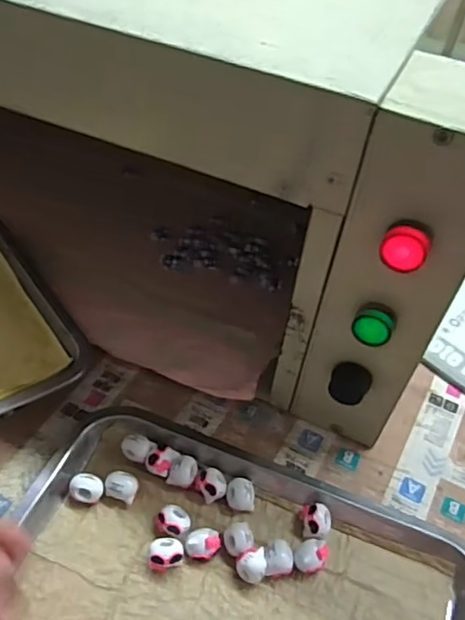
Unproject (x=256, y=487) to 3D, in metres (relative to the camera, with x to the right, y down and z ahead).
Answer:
(0.020, 0.149, 0.465)

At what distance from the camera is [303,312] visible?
0.441 m

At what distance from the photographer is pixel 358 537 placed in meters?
0.438

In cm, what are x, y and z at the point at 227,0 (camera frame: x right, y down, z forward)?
(-0.4, -19.5, 41.3)

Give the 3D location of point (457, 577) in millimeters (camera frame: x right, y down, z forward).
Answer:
(171, 204, 417)

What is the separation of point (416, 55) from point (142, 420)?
1.062 feet

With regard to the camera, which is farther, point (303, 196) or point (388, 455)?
point (388, 455)

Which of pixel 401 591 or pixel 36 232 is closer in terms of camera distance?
pixel 401 591

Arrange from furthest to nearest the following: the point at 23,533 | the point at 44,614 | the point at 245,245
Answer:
1. the point at 245,245
2. the point at 44,614
3. the point at 23,533

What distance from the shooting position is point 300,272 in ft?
1.375

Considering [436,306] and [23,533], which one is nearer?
[23,533]

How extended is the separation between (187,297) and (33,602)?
32.3 centimetres

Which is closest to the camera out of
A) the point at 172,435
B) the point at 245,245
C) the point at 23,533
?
the point at 23,533

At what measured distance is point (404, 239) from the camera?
13.99 inches

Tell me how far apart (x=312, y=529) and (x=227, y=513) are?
67 mm

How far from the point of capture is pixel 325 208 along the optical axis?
37.9 cm

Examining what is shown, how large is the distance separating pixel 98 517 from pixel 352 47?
14.25 inches

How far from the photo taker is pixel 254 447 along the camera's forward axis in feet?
1.622

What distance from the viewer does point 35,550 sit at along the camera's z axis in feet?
1.318

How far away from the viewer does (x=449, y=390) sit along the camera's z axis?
0.562 metres

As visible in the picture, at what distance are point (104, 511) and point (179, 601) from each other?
0.093m

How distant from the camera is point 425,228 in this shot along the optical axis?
1.168 feet

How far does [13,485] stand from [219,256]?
1.043 ft
